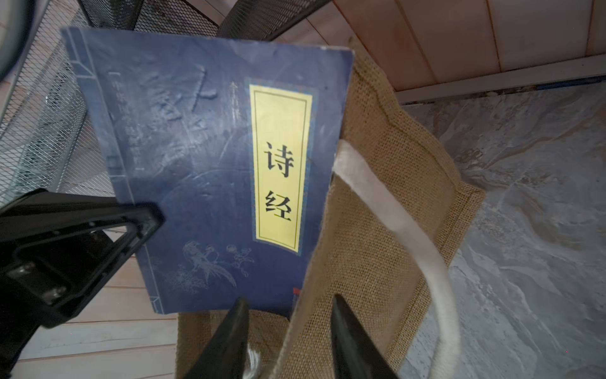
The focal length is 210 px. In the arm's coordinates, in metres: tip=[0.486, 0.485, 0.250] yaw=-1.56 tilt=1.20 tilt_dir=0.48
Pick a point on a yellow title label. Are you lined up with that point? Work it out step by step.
Yellow title label: pixel (281, 125)
Where the gripper would land if lowered vertically: (458, 314)
Offset right in the image ≈ 0.023 m, after correcting for the viewing angle (in raw pixels, the point is left of the landing spot)
Offset up in the image ≈ 0.071 m
Image right, in the arm's axes = (cos(yaw), sin(yaw)) = (cos(-1.56), sin(-1.56)) = (0.011, -1.000)
Image up, in the arm's axes = (-sin(yaw), cos(yaw)) = (1.000, 0.011)
Move = offset right * image right + offset up * image up = 0.023 * (0.011, -1.000) + 0.071 * (1.000, 0.011) = (0.071, -0.022) m
Goal = tip + move = (0.486, 0.485) + (0.071, -0.022) = (0.557, 0.463) m
Distance to move = sqrt(0.071^2 + (-0.022)^2) = 0.074 m
Lined up (within 0.02 m)? 0.074 >= 0.02, so no
